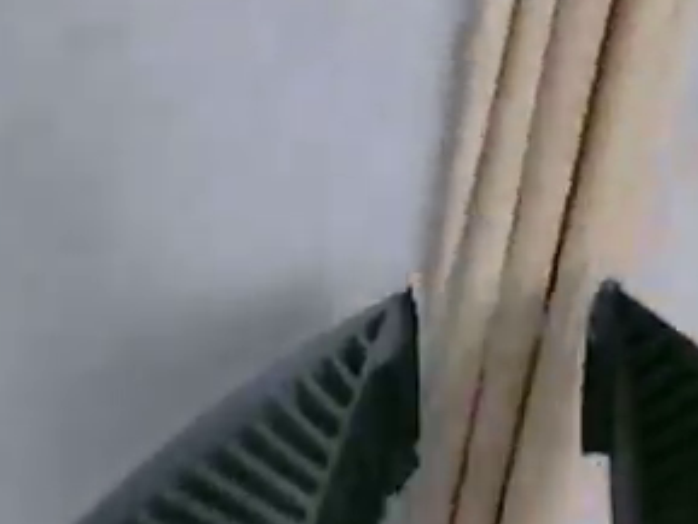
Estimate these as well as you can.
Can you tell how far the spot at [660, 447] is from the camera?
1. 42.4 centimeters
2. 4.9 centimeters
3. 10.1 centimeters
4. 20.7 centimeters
3
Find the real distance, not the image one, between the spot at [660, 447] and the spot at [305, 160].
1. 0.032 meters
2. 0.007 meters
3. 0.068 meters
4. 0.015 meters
3
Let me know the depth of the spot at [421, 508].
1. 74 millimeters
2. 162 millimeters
2
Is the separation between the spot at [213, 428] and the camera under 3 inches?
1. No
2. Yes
1
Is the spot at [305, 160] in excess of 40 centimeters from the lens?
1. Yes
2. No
2
